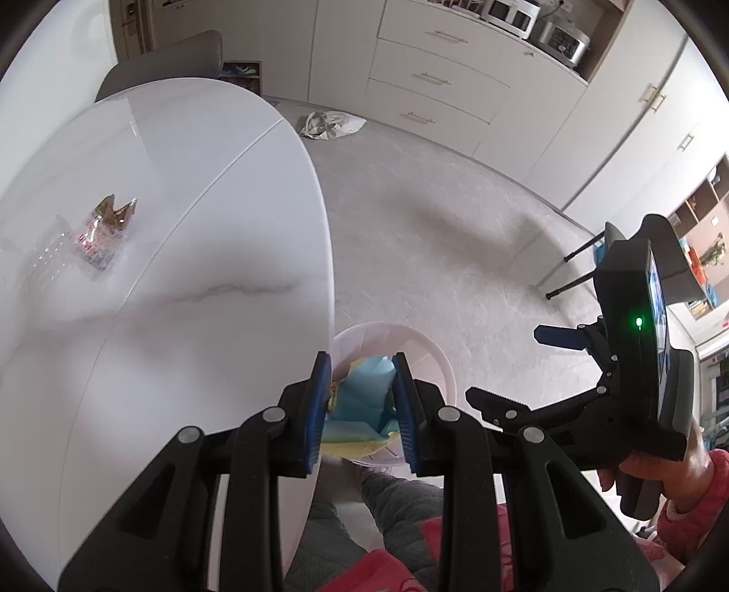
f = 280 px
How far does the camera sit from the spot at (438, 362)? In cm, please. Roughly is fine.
about 48 cm

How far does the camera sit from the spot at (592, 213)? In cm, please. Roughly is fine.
about 142 cm

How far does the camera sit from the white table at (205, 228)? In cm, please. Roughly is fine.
about 25 cm

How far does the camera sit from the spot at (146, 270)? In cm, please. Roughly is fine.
about 22 cm

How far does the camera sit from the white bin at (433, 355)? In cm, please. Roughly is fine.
about 48 cm

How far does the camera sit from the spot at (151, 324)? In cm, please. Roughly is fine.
about 20 cm

